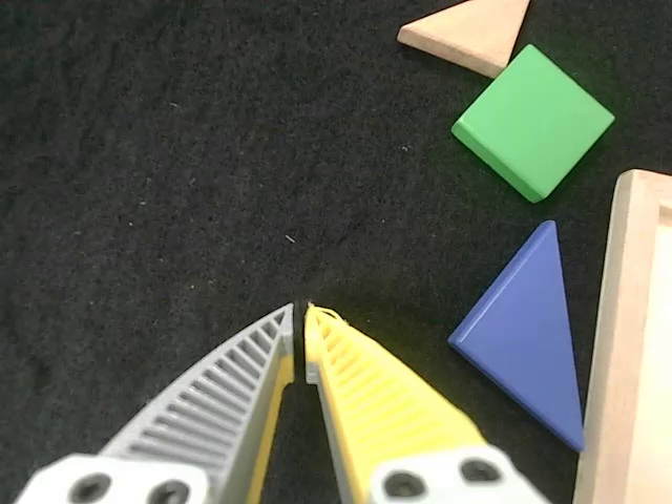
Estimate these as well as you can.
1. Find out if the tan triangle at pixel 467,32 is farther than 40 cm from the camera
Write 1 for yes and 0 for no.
0
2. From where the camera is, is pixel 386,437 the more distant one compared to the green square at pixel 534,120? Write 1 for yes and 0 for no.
0
